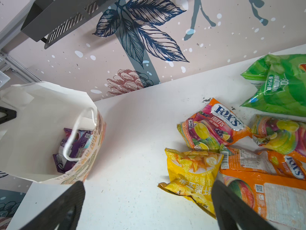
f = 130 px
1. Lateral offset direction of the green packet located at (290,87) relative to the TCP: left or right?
Right
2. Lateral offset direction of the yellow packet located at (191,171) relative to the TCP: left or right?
Right
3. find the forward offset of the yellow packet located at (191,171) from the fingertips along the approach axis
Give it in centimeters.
Around 13.9 cm
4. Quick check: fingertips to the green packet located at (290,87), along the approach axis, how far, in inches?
Around 7.3 in
